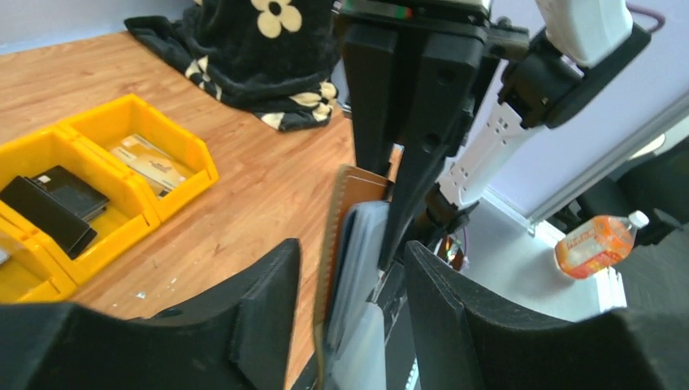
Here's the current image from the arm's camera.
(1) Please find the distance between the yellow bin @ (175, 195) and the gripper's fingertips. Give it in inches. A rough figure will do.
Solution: It measures 17 inches.
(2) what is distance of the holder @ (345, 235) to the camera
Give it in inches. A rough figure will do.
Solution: Roughly 6 inches from the viewpoint.
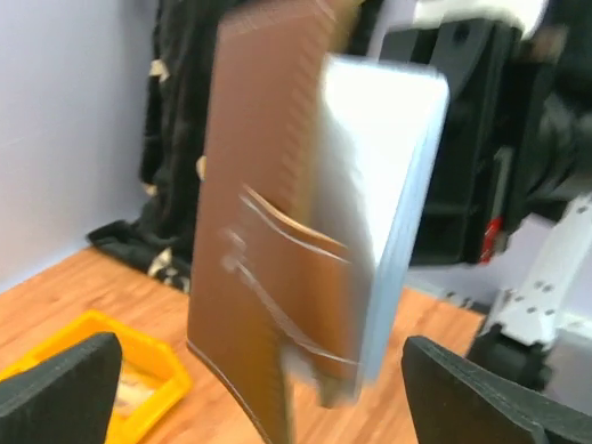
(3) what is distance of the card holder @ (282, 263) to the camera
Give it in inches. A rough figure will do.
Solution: Roughly 5 inches from the viewpoint.
